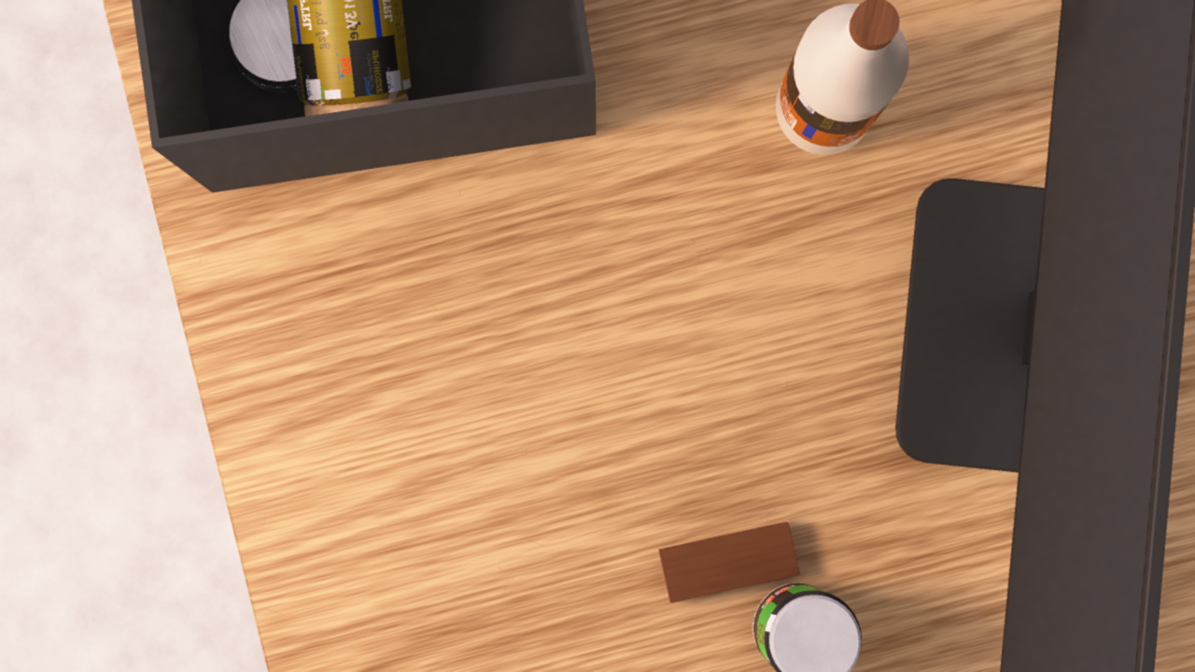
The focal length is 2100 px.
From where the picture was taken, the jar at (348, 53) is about 1.52 meters away.
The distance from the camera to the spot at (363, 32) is 1.51 meters.
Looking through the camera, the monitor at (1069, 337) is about 1.40 meters away.
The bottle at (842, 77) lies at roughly 1.41 meters from the camera.
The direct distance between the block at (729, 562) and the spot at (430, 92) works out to 0.43 meters.
